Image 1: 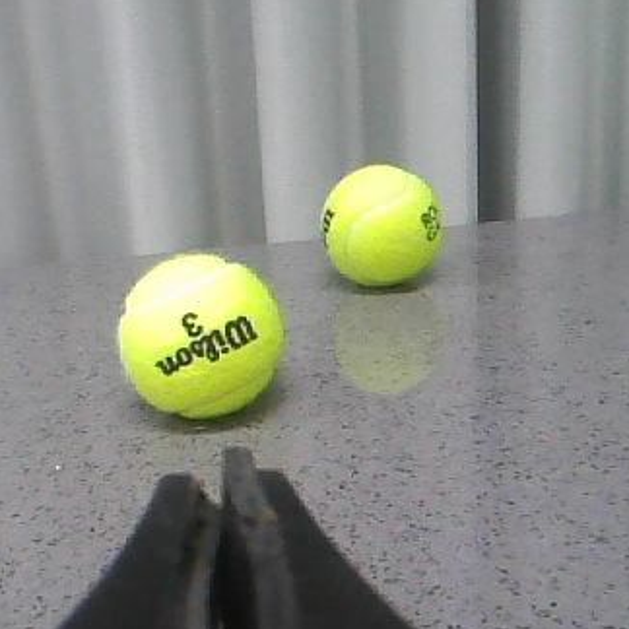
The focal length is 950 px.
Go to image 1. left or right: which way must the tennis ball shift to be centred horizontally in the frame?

Right.

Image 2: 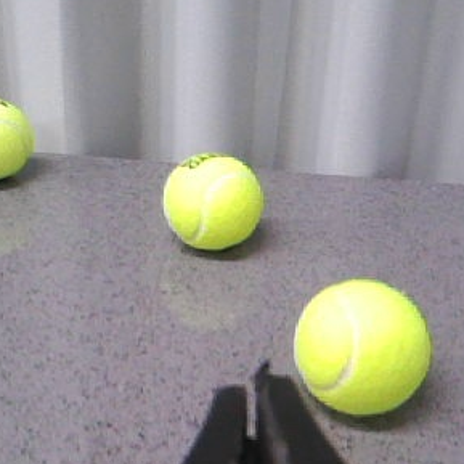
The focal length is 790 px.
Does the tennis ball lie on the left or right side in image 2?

Right.

